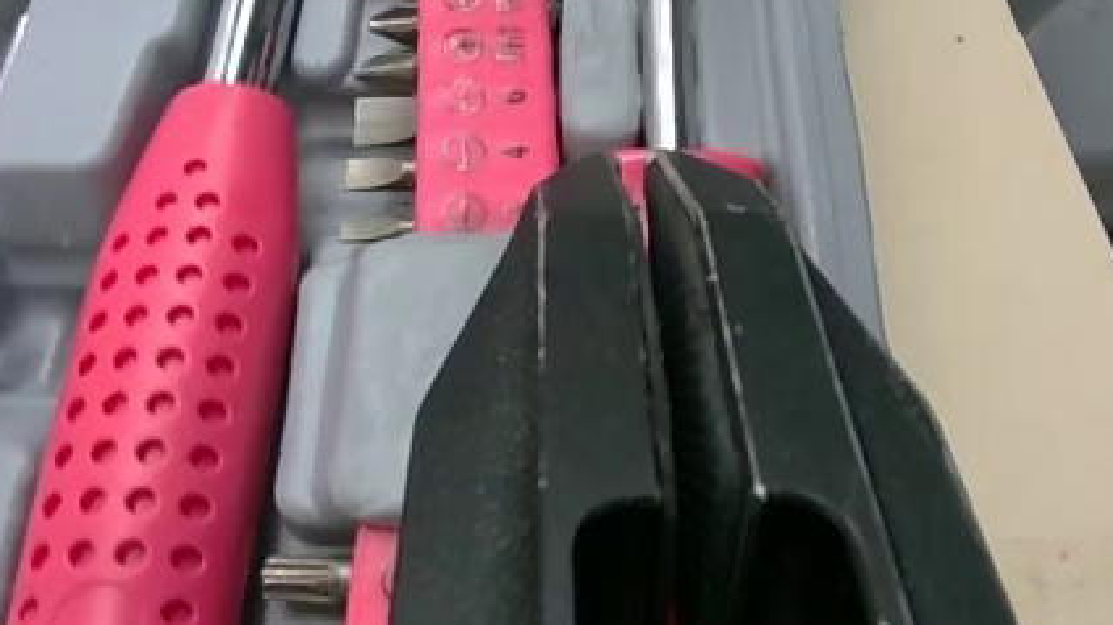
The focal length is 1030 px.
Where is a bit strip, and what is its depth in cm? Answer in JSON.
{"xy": [471, 59], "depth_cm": 12.0}
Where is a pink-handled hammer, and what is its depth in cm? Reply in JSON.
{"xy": [161, 400], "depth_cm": 9.9}
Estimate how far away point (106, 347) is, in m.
0.100
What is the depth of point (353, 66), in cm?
13.2
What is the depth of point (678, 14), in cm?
12.5
